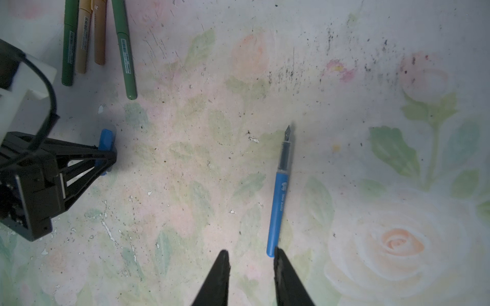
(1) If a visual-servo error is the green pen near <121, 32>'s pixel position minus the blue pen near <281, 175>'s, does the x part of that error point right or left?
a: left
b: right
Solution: a: left
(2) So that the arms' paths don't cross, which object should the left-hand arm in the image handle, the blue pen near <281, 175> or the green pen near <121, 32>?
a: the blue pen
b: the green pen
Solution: b: the green pen
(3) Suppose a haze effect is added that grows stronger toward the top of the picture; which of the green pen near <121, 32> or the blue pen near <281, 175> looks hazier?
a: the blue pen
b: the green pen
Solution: b: the green pen
